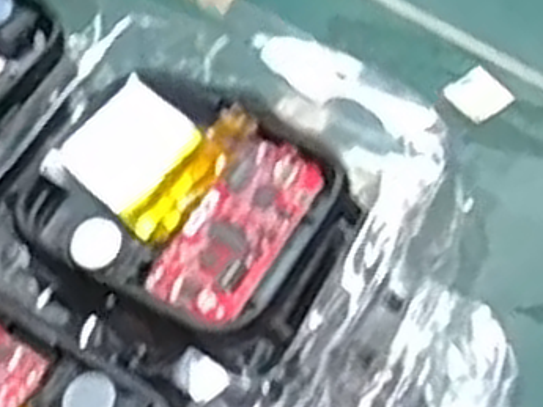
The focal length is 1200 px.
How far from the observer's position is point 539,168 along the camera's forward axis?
0.34 meters

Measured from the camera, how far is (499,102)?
34.6cm

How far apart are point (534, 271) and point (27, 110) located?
174 millimetres

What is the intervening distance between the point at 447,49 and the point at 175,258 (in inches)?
7.84

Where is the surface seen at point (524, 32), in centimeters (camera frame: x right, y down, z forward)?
(7.7, -5.2, 36.1)

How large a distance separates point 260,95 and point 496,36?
0.19m

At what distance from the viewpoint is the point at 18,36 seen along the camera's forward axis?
199 millimetres

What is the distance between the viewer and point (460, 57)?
35.4 centimetres

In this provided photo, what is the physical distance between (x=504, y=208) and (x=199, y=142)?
0.17m

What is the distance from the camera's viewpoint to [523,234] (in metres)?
0.33

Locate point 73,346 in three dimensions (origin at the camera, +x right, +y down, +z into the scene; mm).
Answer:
(-27, 20, 166)

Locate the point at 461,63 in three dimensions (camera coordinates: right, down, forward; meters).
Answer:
(0.056, -0.041, 0.353)

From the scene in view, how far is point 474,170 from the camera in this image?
0.34 metres

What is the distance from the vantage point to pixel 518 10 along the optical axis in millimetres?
365

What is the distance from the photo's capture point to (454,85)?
349 millimetres

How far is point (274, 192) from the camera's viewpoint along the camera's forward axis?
18.0 cm
